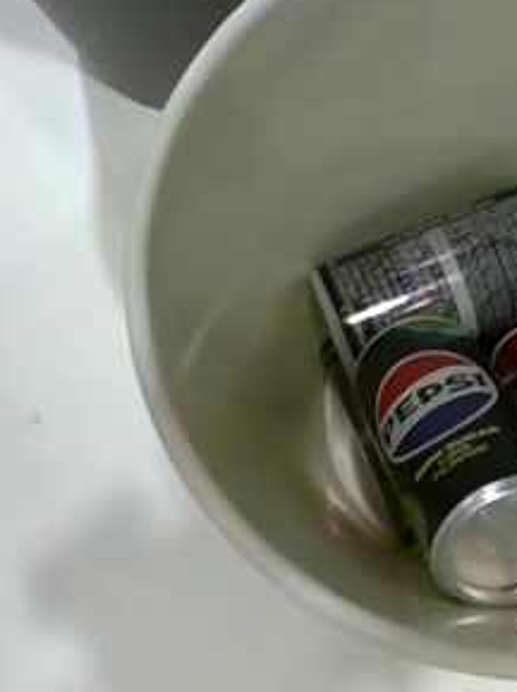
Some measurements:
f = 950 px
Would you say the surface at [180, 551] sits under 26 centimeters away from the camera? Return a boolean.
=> false
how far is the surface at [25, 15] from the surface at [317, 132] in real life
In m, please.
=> 0.290 meters
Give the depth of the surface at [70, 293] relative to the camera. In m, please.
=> 0.494 meters
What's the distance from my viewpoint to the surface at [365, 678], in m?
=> 0.422 meters
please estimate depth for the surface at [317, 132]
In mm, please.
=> 319 millimeters
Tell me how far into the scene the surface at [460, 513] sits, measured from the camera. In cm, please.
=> 27.4 centimeters
